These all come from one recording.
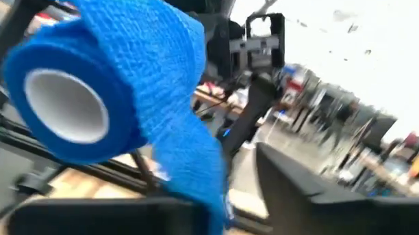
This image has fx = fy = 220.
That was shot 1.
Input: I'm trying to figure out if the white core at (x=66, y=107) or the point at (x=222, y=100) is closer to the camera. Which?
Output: That would be the white core at (x=66, y=107).
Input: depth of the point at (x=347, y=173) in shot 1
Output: It's about 3.90 m away.
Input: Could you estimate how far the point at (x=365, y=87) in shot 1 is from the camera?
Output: The depth is 4.21 m.
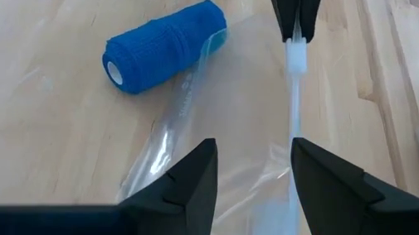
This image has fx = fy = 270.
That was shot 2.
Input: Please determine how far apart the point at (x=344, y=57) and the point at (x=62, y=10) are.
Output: That's roughly 0.30 m.
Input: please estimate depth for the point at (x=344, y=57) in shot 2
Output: Looks like 0.31 m.
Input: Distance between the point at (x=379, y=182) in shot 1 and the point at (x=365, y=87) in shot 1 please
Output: Just about 2.06 m.
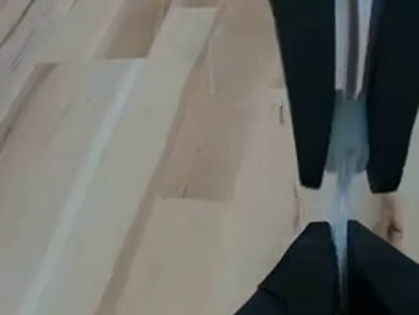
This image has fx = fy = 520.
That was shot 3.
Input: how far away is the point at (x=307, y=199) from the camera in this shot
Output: It's 0.27 m away.
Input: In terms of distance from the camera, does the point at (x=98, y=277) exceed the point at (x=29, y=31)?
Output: nope
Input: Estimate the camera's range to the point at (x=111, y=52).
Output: Its depth is about 0.39 m.
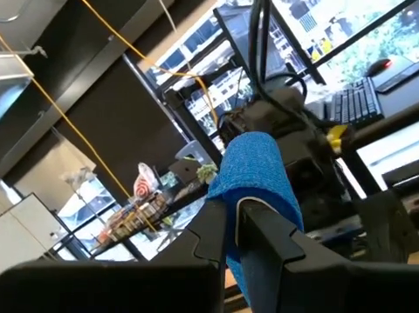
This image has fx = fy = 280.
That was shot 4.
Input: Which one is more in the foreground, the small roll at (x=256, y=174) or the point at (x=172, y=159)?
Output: The small roll at (x=256, y=174) is closer to the camera.
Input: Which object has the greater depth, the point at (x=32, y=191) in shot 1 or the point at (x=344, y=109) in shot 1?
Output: The point at (x=344, y=109) in shot 1 is deeper.
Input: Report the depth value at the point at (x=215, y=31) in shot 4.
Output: 3.11 m.
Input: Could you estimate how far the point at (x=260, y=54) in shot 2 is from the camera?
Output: Its depth is about 0.27 m.
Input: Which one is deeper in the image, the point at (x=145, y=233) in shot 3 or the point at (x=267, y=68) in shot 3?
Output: The point at (x=267, y=68) in shot 3 is further away.
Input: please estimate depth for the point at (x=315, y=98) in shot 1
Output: I'd say 4.82 m.
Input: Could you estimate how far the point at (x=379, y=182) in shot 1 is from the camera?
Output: The depth is 2.98 m.
